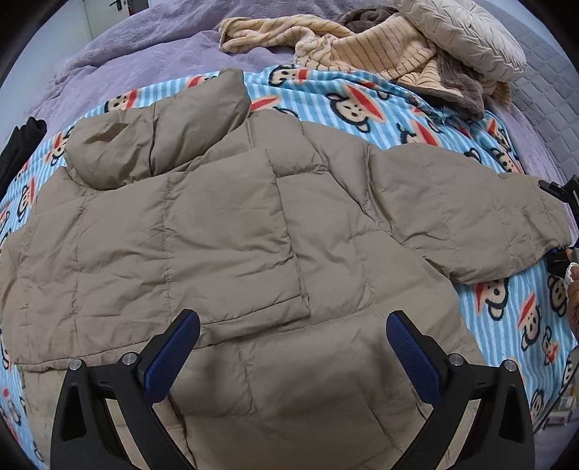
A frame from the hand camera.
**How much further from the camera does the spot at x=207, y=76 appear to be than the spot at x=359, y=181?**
2.7 in

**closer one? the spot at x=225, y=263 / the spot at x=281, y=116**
the spot at x=225, y=263

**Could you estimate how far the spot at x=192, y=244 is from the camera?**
6.0 in

